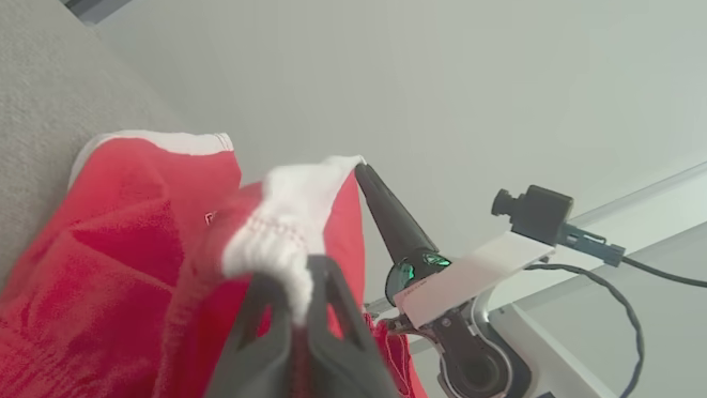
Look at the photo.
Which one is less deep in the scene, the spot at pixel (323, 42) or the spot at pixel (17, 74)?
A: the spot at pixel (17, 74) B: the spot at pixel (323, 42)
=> A
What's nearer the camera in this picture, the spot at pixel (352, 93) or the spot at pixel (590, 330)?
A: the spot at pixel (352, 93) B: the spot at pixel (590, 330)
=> A
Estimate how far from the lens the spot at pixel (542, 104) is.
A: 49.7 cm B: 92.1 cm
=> B
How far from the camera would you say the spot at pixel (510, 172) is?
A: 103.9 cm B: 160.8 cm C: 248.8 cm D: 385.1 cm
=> A
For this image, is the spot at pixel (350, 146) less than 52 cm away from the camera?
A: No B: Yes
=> A
